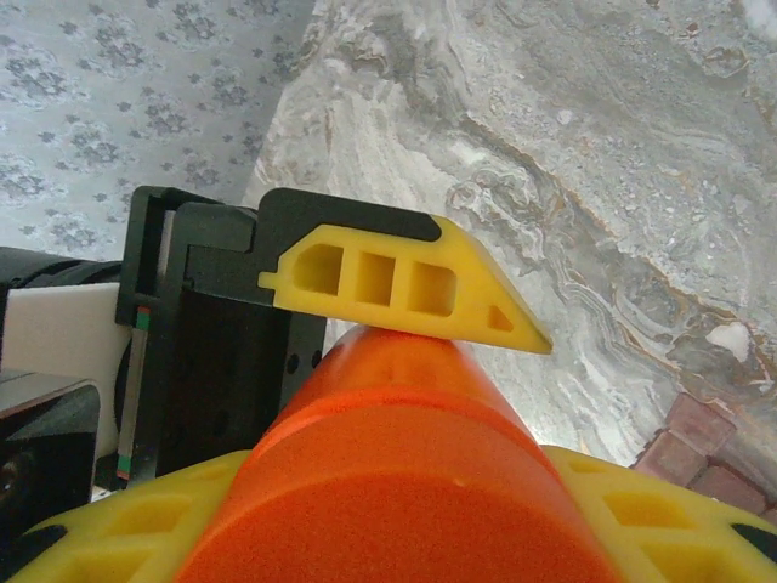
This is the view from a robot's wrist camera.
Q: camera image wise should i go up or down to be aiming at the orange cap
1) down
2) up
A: 2
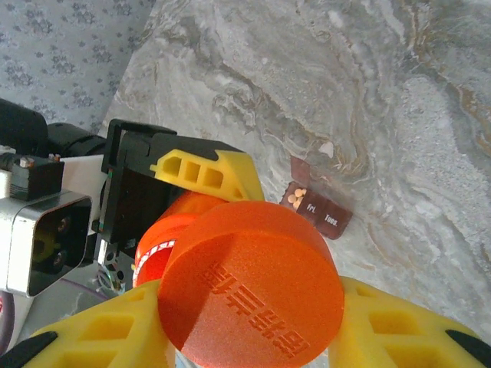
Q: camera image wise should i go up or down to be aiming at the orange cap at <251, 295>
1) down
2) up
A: 2
